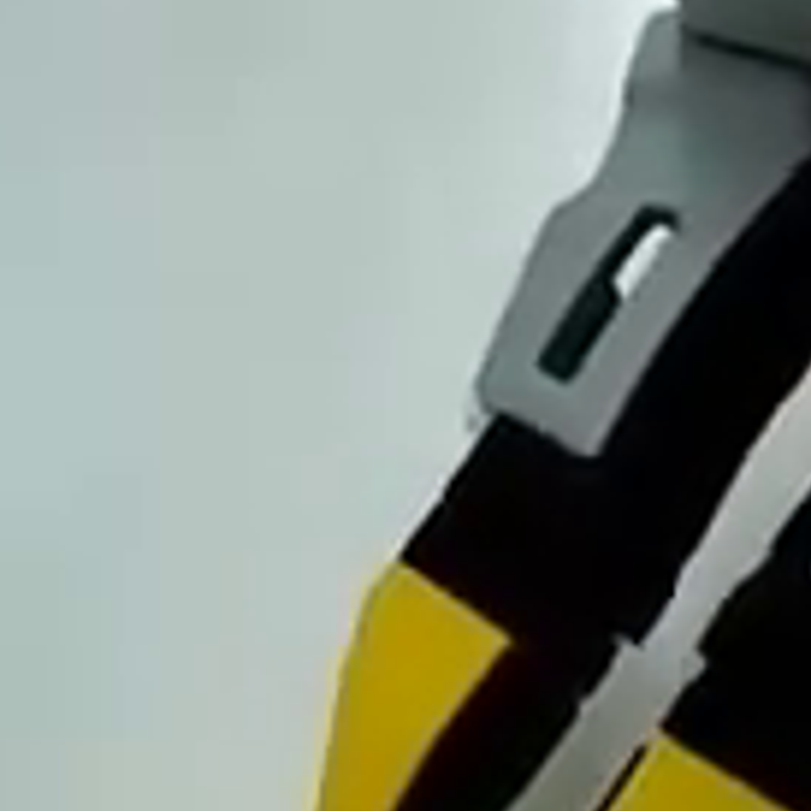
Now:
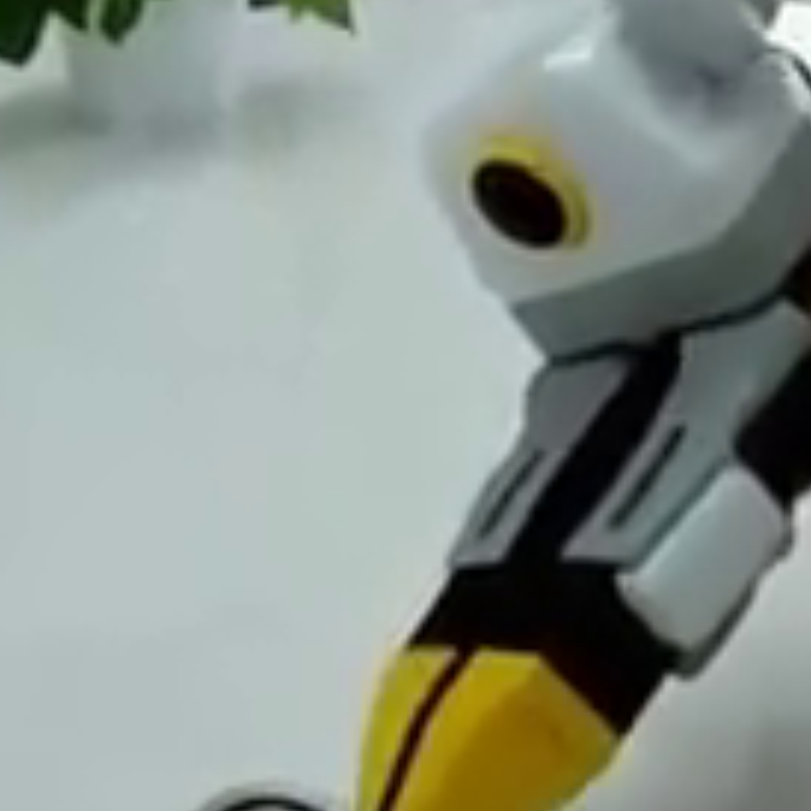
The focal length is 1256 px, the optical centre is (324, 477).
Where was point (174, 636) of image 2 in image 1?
[55, 557]
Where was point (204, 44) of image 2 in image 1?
out of view
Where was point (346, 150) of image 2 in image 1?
out of view
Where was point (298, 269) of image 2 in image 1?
out of view
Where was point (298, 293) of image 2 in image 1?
[207, 11]
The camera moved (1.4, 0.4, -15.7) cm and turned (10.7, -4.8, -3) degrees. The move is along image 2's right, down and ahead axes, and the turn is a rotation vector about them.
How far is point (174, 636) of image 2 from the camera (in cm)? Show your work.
Match in image 1: (55, 557)
Lens distortion: small
Without the rotation = (55, 557) rotated by (-10.7, 4.8, 3) degrees = (147, 783)
Shift in y = 783 - 636 = 147 px
Pixels from centre = 783 - 477 = 306 px
Depth = (focal length * move down - pixels from centre * move ahead) / shift = (1256 * 0.4 - 306 * (-15.7)) / 147 = (502.4 - (-4804.2)) / 147 = 5306.6 / 147 = 36.1 cm
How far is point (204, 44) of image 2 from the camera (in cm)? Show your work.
Match in image 1: out of view, so can't triangulate
Depth by eye ~ 89.3 cm
